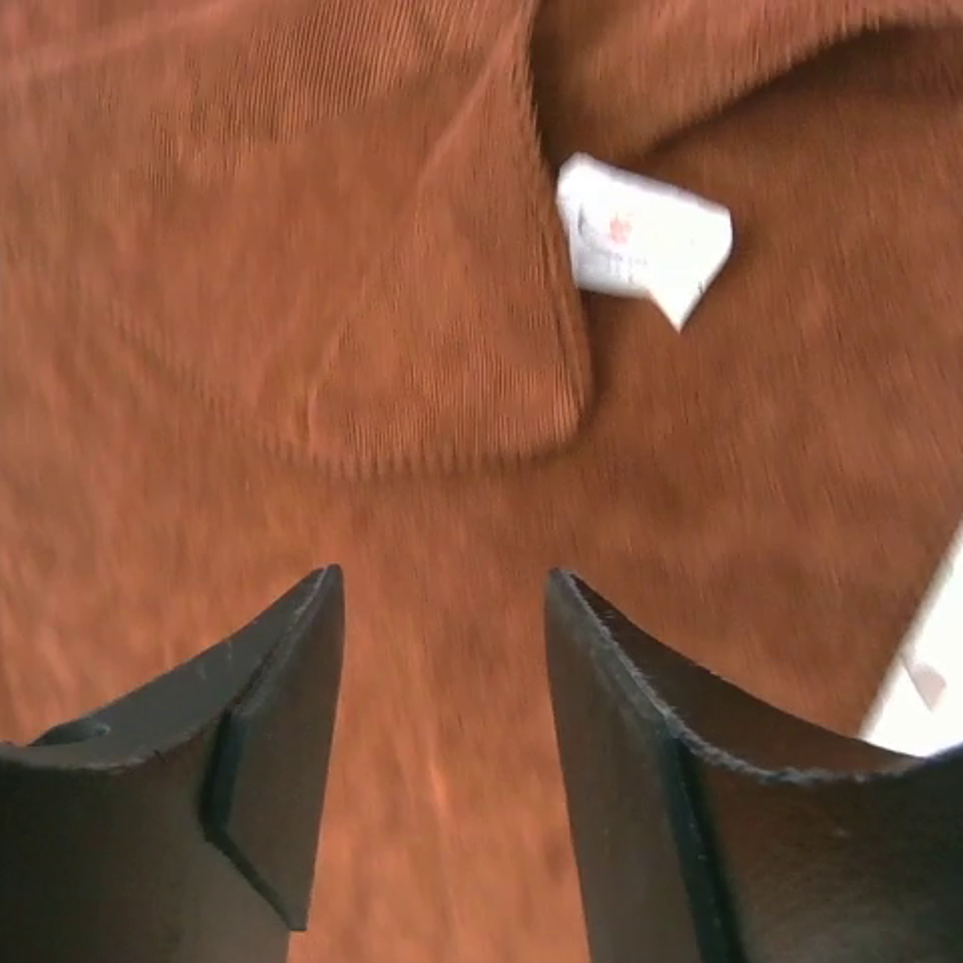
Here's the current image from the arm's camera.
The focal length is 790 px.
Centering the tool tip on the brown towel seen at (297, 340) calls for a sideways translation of 4.0cm to the left.
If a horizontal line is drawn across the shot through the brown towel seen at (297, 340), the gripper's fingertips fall below it.
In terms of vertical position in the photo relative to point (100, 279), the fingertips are further down.
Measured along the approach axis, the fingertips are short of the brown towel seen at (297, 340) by 8.6cm.
